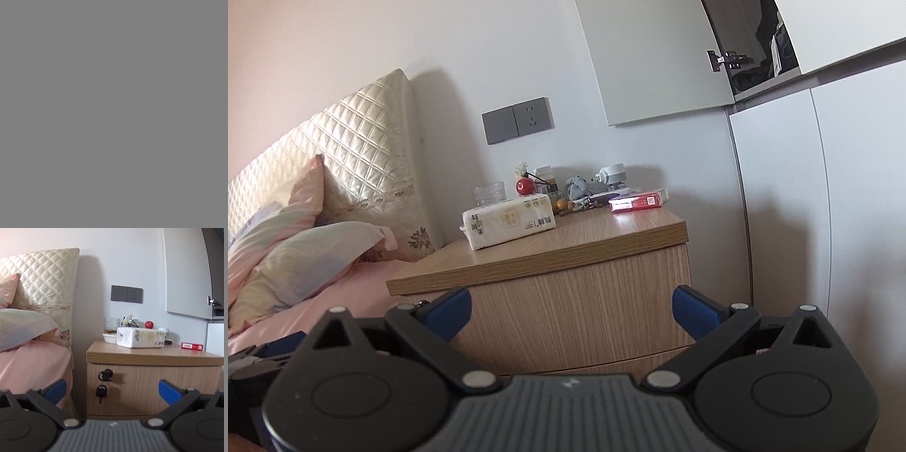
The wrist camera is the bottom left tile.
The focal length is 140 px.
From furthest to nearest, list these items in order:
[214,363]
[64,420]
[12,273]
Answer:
1. [12,273]
2. [214,363]
3. [64,420]

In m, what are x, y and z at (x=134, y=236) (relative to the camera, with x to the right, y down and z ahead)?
(0.132, -0.634, 0.705)

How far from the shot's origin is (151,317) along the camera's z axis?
756 millimetres

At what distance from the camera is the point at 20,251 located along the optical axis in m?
0.65

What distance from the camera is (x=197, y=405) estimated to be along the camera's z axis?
77mm

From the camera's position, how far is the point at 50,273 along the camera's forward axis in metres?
0.57

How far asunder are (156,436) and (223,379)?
825mm

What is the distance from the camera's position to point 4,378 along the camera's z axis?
0.17 metres

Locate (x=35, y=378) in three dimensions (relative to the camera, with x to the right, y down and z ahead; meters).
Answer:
(-0.156, 0.076, 0.256)

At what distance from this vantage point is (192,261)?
0.71 m

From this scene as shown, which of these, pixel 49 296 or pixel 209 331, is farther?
pixel 209 331

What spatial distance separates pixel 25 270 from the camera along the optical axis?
1.820ft

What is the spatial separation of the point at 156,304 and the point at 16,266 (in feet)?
2.58

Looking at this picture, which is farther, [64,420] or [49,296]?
[49,296]

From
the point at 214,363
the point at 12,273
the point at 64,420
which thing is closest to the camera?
the point at 64,420

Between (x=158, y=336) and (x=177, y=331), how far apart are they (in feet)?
1.38

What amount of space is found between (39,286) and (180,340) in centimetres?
80.2

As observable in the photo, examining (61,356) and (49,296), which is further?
(49,296)

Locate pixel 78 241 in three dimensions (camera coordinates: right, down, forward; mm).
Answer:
(-198, -585, 685)

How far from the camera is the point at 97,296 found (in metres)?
0.73

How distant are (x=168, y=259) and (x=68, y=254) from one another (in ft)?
1.85

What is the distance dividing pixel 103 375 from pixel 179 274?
753mm

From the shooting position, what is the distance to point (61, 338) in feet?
1.98
